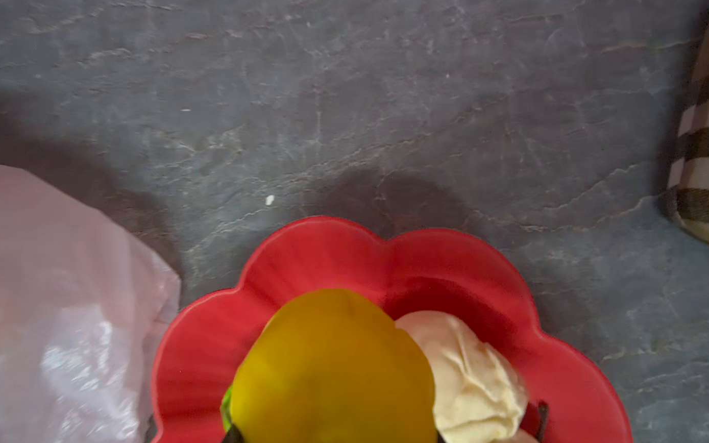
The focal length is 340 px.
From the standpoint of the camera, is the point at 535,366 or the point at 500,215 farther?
the point at 500,215

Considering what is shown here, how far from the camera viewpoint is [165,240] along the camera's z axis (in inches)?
9.90

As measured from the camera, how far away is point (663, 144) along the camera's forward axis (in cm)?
24.2

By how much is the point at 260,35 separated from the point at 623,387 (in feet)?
1.10

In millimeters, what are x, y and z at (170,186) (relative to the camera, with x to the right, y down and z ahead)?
(-144, -25, 259)

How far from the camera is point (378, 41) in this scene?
0.27m

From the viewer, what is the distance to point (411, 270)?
206 mm

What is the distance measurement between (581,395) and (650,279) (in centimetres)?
9.5

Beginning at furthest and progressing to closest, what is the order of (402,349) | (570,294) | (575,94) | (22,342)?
(575,94) > (570,294) > (22,342) > (402,349)

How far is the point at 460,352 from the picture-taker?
6.61 inches

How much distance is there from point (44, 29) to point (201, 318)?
0.982ft

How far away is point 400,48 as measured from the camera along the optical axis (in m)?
0.27

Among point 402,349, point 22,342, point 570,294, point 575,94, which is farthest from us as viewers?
point 575,94

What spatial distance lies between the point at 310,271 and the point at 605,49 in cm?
24.3

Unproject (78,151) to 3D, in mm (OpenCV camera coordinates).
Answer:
(-230, -54, 270)

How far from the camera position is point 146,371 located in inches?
7.78

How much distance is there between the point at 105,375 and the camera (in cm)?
18.0

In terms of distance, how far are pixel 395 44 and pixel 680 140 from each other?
7.37 inches

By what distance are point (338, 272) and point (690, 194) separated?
20.1 cm

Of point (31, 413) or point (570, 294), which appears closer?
point (31, 413)

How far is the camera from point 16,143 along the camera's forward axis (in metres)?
0.28

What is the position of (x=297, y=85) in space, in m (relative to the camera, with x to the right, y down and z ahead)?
(-0.044, -0.096, 0.267)
